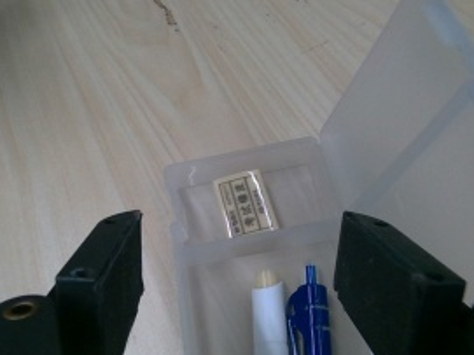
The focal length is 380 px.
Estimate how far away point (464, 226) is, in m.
0.103
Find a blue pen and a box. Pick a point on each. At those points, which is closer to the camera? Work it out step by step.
Blue pen: at (306, 310), depth ≈ 14.7 cm
Box: at (420, 160), depth ≈ 11.7 cm
Depths: 11.7 < 14.7
Answer: box
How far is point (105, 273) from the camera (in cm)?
7.2
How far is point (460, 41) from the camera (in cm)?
10.1
